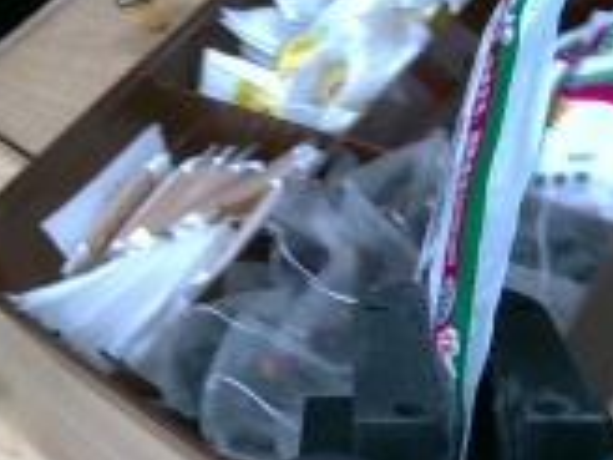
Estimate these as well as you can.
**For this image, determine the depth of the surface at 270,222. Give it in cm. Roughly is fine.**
30 centimeters

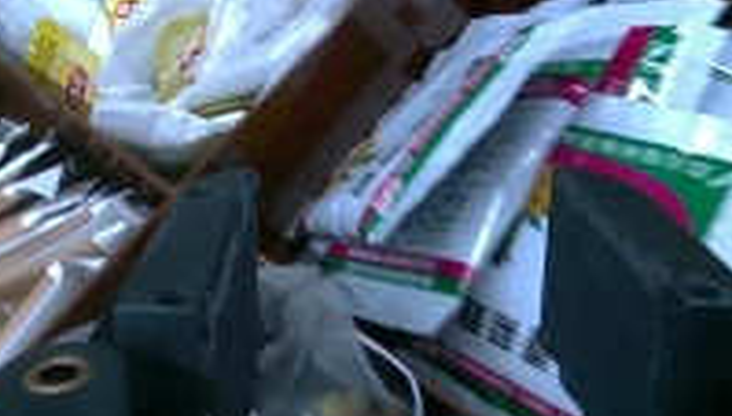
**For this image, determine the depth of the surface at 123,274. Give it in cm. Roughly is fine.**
17 centimeters

